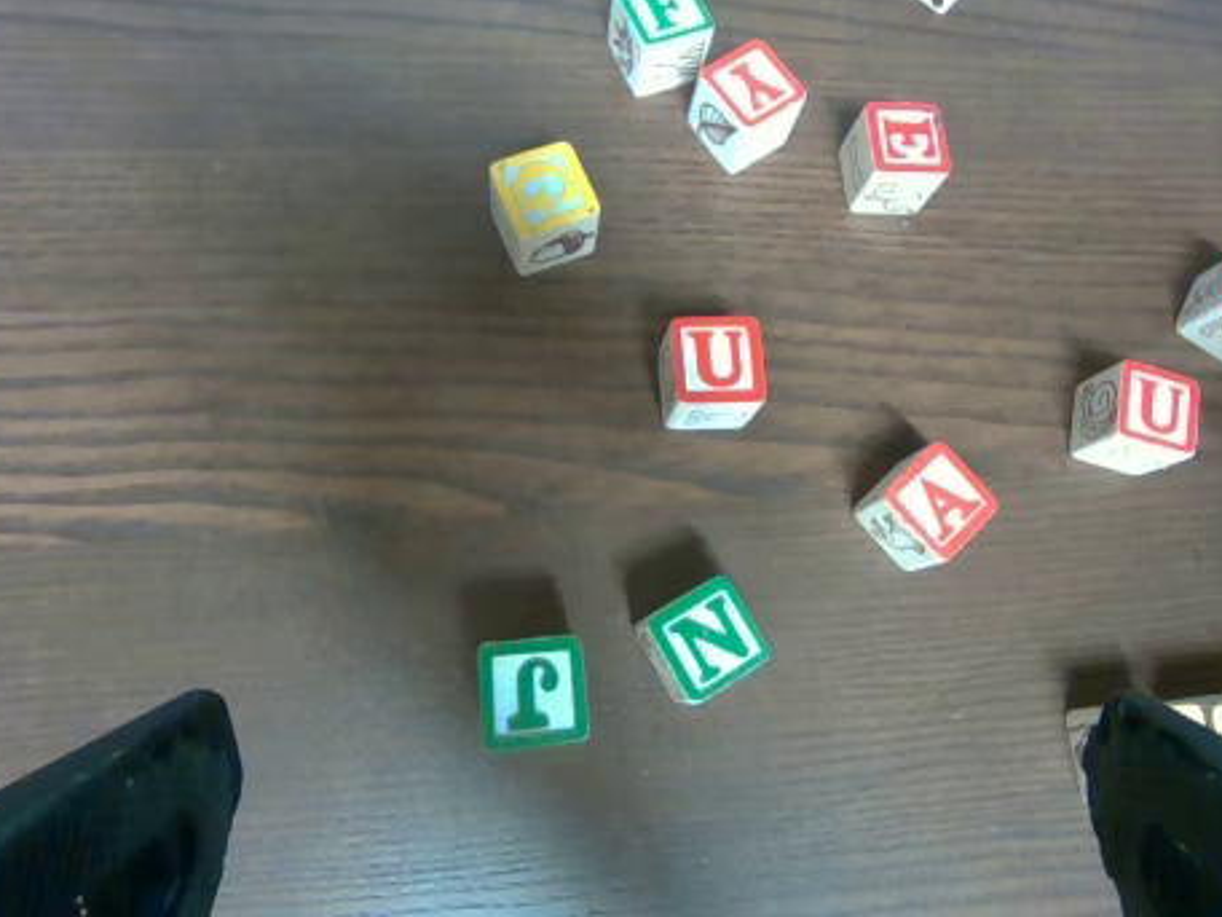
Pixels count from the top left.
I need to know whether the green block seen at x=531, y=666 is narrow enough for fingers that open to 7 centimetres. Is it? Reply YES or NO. YES.
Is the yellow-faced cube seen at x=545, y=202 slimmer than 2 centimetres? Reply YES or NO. NO.
